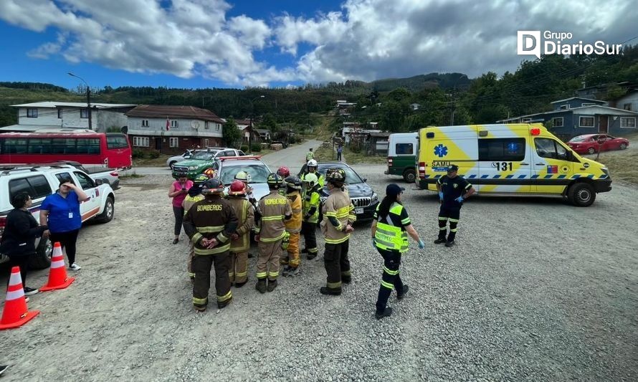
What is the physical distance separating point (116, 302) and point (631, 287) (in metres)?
7.60

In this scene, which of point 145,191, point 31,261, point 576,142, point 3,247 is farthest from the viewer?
point 576,142

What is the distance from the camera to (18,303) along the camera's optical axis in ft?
12.8

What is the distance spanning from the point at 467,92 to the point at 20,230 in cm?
8306

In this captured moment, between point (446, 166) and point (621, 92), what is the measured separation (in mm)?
51435

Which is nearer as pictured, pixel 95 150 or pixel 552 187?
pixel 552 187

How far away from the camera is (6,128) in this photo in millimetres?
44281

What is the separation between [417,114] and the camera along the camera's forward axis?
4916 centimetres

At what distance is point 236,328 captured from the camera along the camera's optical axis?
3658 mm

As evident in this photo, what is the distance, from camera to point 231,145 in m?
50.6

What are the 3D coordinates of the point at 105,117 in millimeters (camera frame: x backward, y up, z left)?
(-46156, 11216, 32395)

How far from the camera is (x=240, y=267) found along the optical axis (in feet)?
15.4

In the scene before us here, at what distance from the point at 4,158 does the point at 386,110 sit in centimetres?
4864

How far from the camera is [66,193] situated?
509 centimetres

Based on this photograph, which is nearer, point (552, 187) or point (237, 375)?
point (237, 375)

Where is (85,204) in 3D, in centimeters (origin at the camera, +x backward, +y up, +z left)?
(-741, -33, 569)

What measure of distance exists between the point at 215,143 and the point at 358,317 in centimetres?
4905

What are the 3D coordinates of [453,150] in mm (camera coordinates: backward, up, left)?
(-10492, 1386, -4641)

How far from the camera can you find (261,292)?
14.8 feet

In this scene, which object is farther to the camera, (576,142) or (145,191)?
(576,142)

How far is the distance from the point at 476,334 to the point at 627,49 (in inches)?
3863

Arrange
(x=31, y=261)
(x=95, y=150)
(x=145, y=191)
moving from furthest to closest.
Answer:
(x=95, y=150) > (x=145, y=191) > (x=31, y=261)

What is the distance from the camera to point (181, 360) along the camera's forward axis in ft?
10.2
